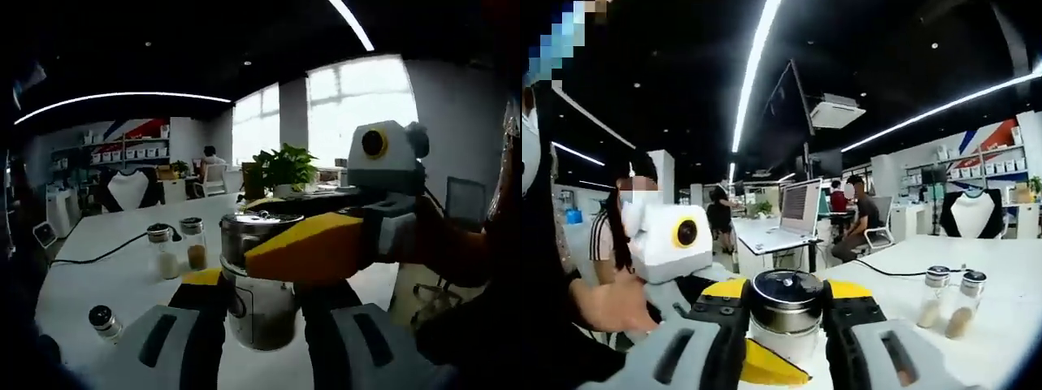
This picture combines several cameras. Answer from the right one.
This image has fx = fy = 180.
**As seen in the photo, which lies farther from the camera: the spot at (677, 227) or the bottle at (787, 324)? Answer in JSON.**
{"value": "spot at (677, 227)"}

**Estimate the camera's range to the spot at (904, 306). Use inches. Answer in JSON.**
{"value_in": 12.2}

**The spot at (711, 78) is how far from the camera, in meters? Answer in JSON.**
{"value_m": 2.273}

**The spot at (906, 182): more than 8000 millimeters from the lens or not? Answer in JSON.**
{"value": false}

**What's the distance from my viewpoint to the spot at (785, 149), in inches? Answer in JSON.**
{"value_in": 32.7}

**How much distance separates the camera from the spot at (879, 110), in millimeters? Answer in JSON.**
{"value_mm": 3283}

